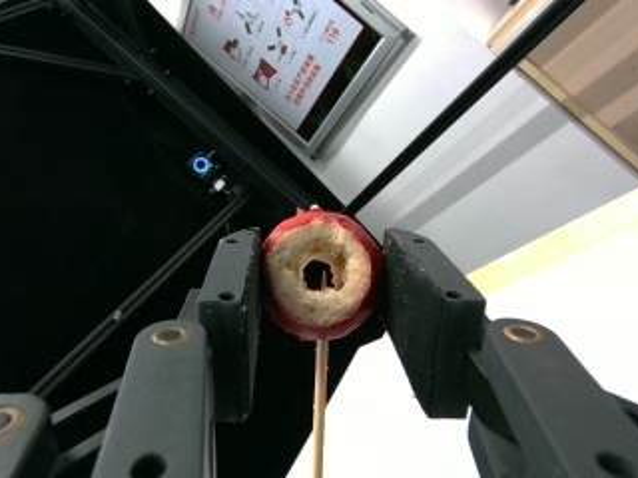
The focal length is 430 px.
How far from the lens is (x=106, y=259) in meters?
1.323

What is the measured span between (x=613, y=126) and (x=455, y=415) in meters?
1.508

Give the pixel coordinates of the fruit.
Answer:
[321, 275]

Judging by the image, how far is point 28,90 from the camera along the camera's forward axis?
1412mm

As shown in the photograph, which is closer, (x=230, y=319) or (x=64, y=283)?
(x=230, y=319)

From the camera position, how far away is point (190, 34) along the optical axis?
1.819 metres

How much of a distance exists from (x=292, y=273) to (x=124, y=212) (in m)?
1.466

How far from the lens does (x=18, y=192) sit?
4.186 ft

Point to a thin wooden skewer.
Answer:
(319,397)

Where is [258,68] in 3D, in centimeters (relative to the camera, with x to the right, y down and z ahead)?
(-24.7, -68.7, 172.8)

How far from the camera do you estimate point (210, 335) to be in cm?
7.0

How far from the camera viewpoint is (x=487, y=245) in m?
1.649

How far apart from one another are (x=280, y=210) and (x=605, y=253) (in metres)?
1.339

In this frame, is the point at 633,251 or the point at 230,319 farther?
the point at 633,251

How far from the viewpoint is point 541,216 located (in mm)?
1491

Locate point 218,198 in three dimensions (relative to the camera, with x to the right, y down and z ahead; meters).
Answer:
(-0.377, -0.152, 1.595)

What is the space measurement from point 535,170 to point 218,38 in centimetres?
130.0

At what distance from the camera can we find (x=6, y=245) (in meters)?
1.208

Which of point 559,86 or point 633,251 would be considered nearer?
point 633,251
